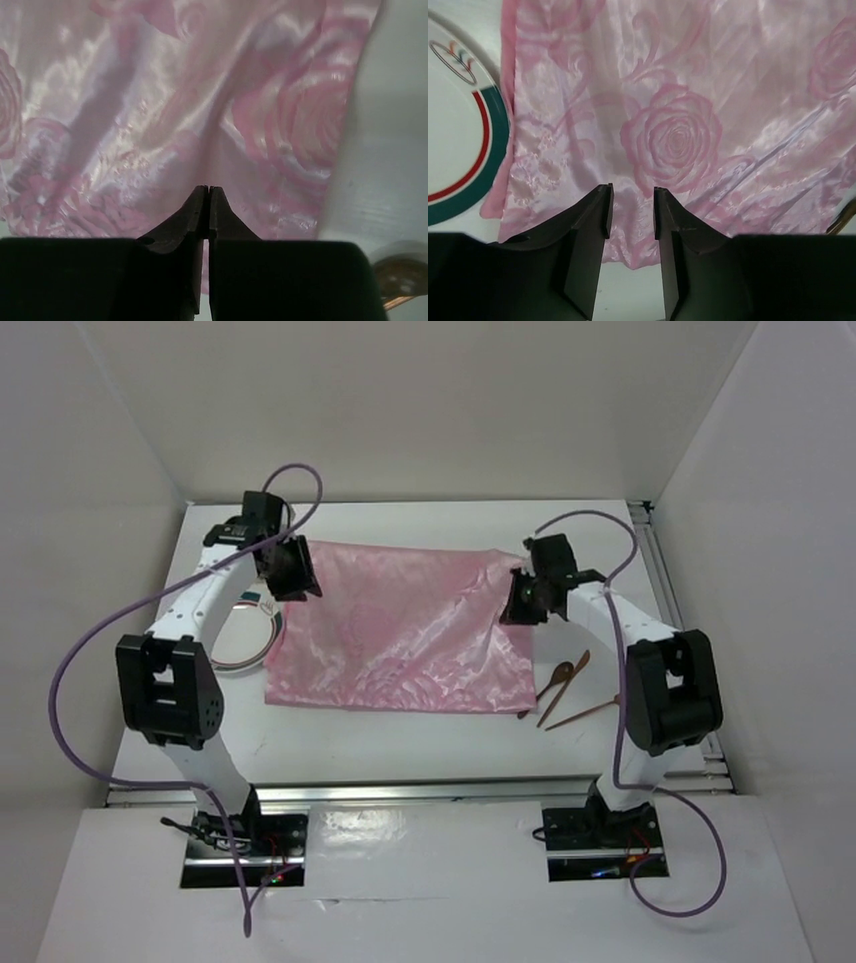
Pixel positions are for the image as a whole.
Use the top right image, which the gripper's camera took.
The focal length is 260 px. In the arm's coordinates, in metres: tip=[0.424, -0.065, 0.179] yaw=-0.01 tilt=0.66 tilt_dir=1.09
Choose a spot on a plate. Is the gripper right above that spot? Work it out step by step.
Plate: at (455, 154)
Spot straight below the gripper: (591, 138)
Error right in the image ≈ -0.131 m
Error up in the image ≈ -0.007 m
Image right, in the arm's axes = (cos(yaw), sin(yaw)) = (cos(-0.01), sin(-0.01)) = (1.000, -0.010)
Image up, in the arm's axes = (-sin(yaw), cos(yaw)) = (0.010, 1.000)
Move = error right * image right + error up * image up = -0.131 * (1.000, -0.010) + (-0.007) * (0.010, 1.000) = (-0.131, -0.006) m
New position = tip + move = (0.424, -0.065) + (-0.131, -0.006) = (0.293, -0.071) m
Length of the move = sqrt((-0.131)^2 + (-0.006)^2) = 0.131 m
Lined up (within 0.02 m)? 0.131 >= 0.02, so no
